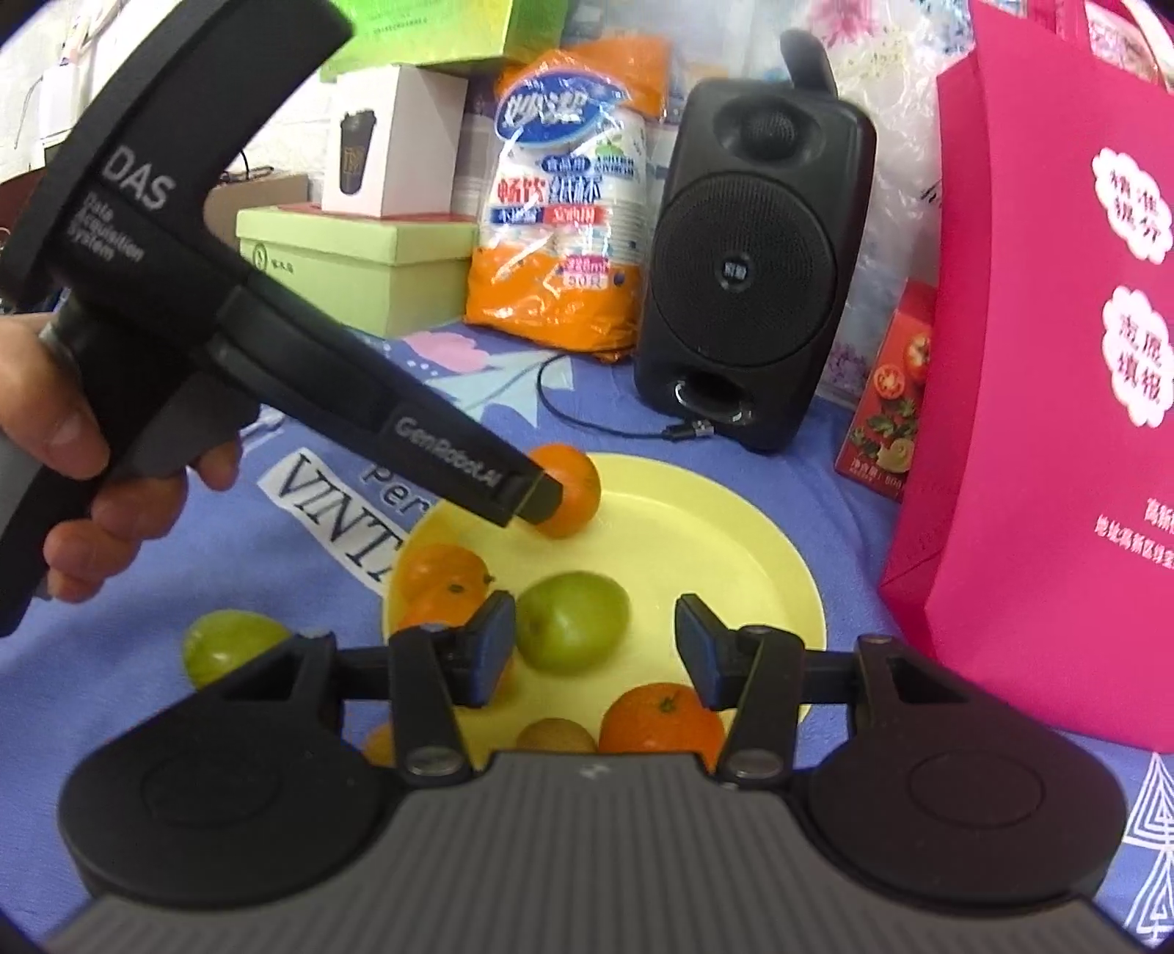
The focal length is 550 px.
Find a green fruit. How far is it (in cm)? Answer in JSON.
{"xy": [577, 622], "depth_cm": 19.2}
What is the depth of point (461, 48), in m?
0.339
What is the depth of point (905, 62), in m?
0.269
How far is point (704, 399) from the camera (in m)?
0.355
